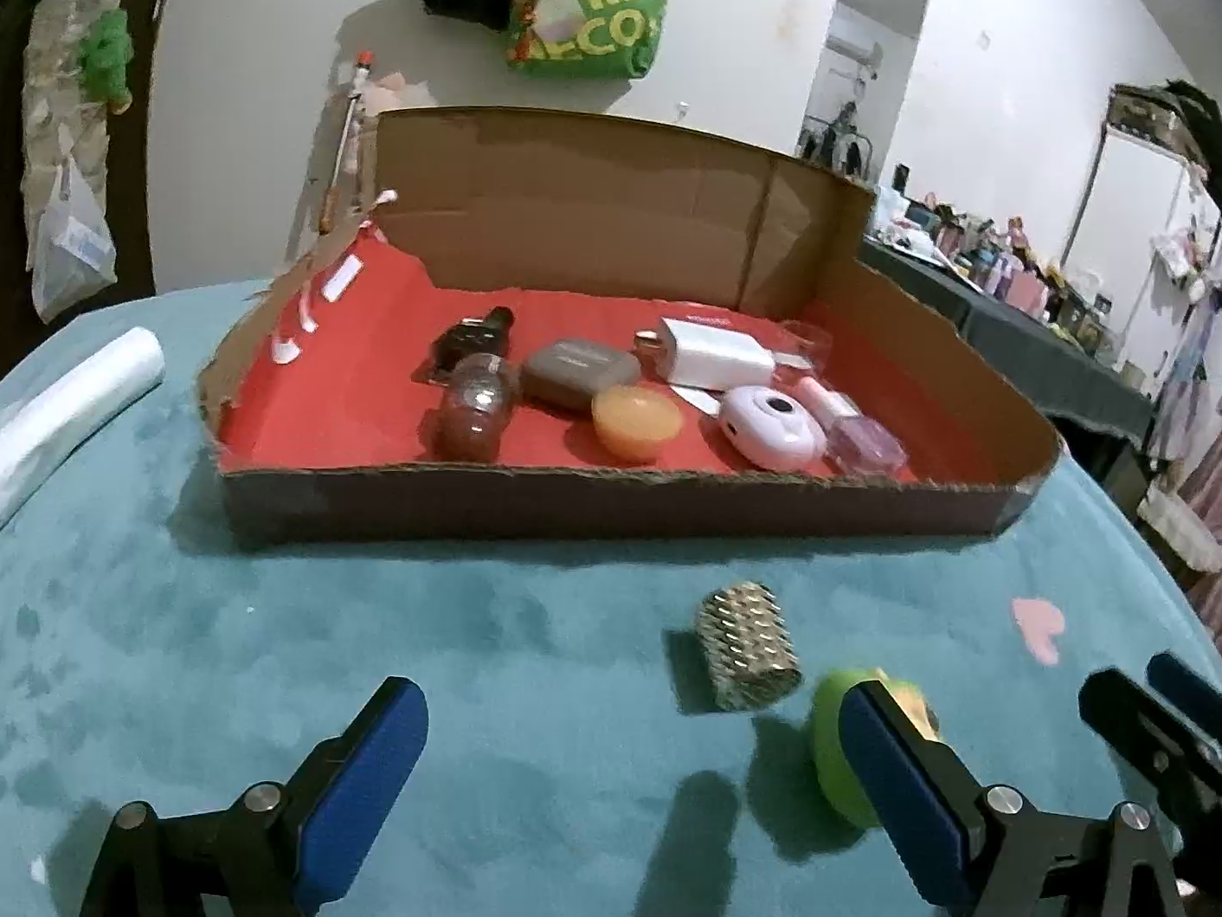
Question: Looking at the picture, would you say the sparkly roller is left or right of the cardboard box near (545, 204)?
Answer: Right

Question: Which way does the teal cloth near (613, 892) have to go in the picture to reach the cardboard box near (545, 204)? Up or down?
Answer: Up

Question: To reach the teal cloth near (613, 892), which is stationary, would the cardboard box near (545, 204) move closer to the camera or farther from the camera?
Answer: Closer

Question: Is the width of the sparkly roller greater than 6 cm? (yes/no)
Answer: No

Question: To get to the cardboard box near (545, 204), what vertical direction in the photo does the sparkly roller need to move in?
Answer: Up

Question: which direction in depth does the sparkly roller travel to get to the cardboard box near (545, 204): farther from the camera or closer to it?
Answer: Farther

